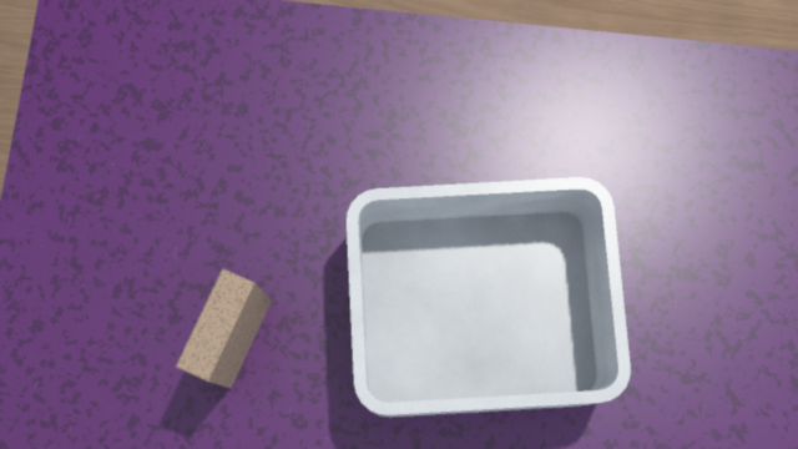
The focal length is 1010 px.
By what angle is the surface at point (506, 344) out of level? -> Approximately 0°.
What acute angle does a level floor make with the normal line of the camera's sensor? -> Approximately 78°.
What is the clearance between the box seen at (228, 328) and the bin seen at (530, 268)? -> Approximately 0.05 m.
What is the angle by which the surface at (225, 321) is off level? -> Approximately 0°.
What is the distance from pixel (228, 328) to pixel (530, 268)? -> Approximately 0.19 m.
